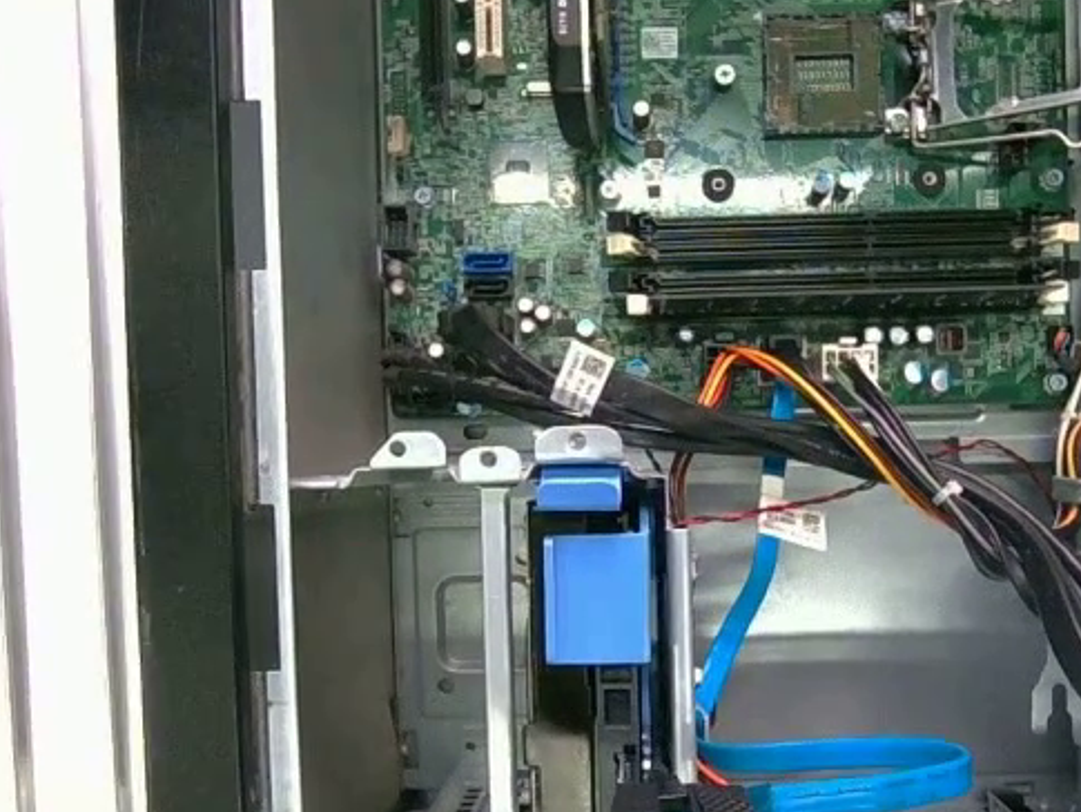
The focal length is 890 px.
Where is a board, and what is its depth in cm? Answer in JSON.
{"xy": [487, 175], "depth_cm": 31.6}
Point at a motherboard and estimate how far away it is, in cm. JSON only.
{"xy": [651, 161], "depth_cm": 31.5}
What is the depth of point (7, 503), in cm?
34.3
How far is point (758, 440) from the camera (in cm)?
26.4
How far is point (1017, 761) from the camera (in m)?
0.334
